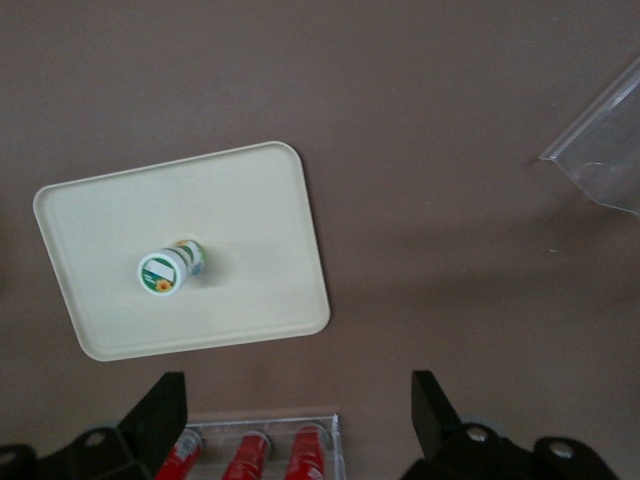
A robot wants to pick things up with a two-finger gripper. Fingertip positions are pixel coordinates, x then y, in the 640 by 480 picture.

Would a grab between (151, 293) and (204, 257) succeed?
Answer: Yes

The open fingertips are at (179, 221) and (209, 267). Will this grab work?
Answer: No

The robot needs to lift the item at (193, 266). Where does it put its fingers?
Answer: [[154, 242], [188, 292]]

